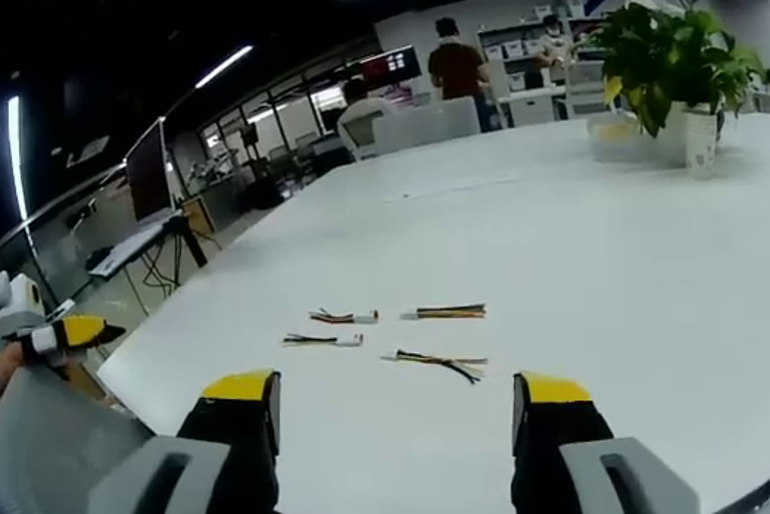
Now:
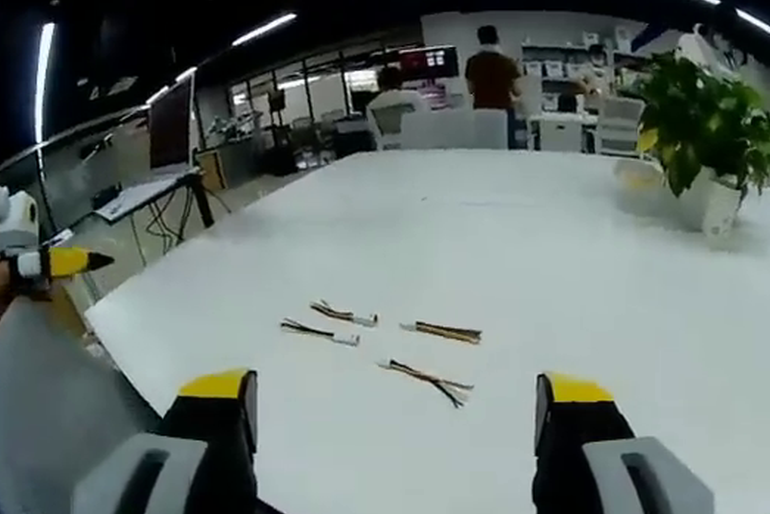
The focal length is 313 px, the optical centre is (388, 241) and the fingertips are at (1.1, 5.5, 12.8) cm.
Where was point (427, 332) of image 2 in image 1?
[429, 317]
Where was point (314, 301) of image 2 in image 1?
[313, 311]
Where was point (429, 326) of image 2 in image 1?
[430, 310]
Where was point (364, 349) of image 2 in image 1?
[369, 347]
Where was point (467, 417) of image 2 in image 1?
[483, 392]
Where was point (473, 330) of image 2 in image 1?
[476, 305]
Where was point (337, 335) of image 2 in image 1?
[340, 338]
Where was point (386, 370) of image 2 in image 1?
[394, 362]
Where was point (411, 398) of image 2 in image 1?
[422, 384]
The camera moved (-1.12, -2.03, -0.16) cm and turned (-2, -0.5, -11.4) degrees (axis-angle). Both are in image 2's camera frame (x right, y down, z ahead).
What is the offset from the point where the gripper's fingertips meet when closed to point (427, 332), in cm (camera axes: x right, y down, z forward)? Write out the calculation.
In image 1: (429, 317)
Lens distortion: too large to triangulate
Depth ≈ 30.3 cm
Right of the camera ≈ 3.9 cm
Down from the camera ≈ 9.2 cm
Offset = (right, down, depth) - fingertips = (3.9, 9.2, 30.3) - (1.1, 5.5, 12.8) = (2.8, 3.7, 17.5) cm
Between the fingers? no
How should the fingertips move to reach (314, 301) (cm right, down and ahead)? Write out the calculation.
In image 1: (313, 311)
Lens distortion: small
With the camera's turn undone = (313, 311) rotated by (2, 0.5, 11.4) degrees = (305, 284)
Shift in y = 284 - 301 = -17 px
Pixels from centre = 284 - 241 = 43 px
Depth = (focal length · move down - pixels from centre · move ahead) / shift = (313 · (-2.03) - 43 · (-0.16)) / (-17) = (-635.39 - (-6.88)) / (-17) = -628.51 / (-17) = 37.0 cm
Right of the camera ≈ -9.1 cm
Down from the camera ≈ 7.3 cm
Offset = (right, down, depth) - fingertips = (-9.1, 7.3, 37.0) - (1.1, 5.5, 12.8) = (-10.2, 1.8, 24.2) cm
Between the fingers? no
